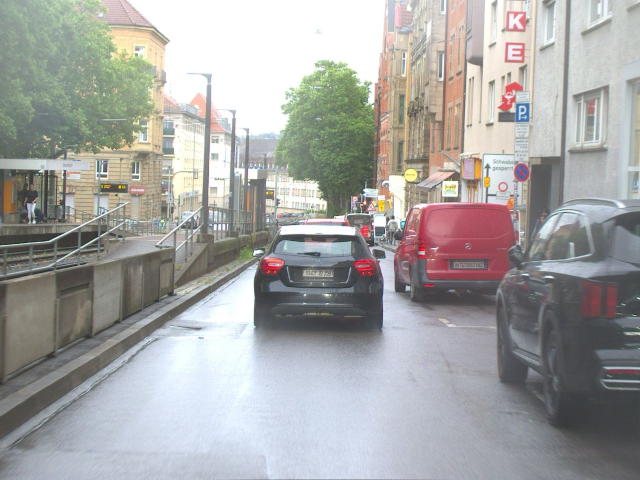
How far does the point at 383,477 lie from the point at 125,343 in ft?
23.3

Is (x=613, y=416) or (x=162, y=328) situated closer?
(x=613, y=416)

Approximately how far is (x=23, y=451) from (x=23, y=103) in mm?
59368

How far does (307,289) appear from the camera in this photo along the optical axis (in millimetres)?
17811

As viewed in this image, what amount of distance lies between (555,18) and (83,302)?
86.3ft

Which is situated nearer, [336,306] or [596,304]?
[596,304]

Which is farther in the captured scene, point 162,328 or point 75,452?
point 162,328

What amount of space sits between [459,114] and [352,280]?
52068 millimetres

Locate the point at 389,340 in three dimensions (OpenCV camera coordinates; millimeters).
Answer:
(893, 1286, 17620)

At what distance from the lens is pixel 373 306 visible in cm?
1786

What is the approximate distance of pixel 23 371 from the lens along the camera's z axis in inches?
435

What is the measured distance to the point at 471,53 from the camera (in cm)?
6333

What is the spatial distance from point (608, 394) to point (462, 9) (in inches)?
2366

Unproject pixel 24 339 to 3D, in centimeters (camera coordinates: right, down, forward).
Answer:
(-238, 79, 1103)

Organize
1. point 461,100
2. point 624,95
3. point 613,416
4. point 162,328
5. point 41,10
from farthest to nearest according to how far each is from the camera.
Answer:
point 461,100 → point 41,10 → point 624,95 → point 162,328 → point 613,416

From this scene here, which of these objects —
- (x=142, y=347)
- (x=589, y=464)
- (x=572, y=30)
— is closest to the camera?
(x=589, y=464)

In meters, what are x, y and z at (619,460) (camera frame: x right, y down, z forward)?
(2.01, 1.47, 9.21)

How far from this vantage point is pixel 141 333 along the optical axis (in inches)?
639

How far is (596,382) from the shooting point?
9294 mm

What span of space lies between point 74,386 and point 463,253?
45.2 ft

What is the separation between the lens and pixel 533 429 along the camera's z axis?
10497 millimetres

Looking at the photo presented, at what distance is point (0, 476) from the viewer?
8.38 metres

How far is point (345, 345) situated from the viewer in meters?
16.9
